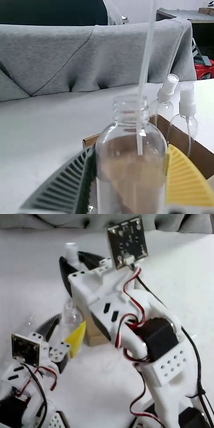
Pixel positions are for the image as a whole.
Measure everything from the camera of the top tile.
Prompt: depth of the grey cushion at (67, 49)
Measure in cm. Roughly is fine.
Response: About 36cm

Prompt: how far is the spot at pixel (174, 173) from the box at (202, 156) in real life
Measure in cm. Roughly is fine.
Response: About 22cm

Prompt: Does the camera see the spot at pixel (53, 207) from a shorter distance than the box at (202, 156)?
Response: Yes

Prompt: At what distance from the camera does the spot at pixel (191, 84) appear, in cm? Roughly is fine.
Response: About 57cm

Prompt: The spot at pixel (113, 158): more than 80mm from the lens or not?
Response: Yes

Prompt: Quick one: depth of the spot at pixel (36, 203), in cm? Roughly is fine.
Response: About 8cm

